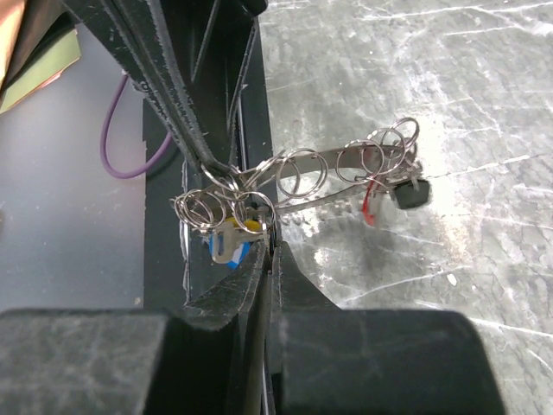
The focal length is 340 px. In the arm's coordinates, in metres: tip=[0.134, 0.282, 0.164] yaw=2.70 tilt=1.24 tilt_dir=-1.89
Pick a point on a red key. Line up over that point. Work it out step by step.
Red key: at (369, 218)
Spot straight below the gripper: (340, 286)
Gap right in the image ≈ 0.029 m
Gap up in the image ≈ 0.055 m
Image right, in the arm's axes = (cos(yaw), sin(yaw)) = (cos(2.70), sin(2.70)) = (-0.904, 0.427)
Image up, in the arm's axes = (-sin(yaw), cos(yaw)) = (-0.427, -0.904)
Move = gap right * image right + gap up * image up = 0.029 * (-0.904, 0.427) + 0.055 * (-0.427, -0.904) = (-0.050, -0.037) m
Target = tip + move = (0.134, 0.282) + (-0.050, -0.037) = (0.084, 0.245) m
Distance to move = sqrt((-0.050)^2 + (-0.037)^2) = 0.062 m
Lined up already (within 0.02 m)? 0.062 >= 0.02, so no
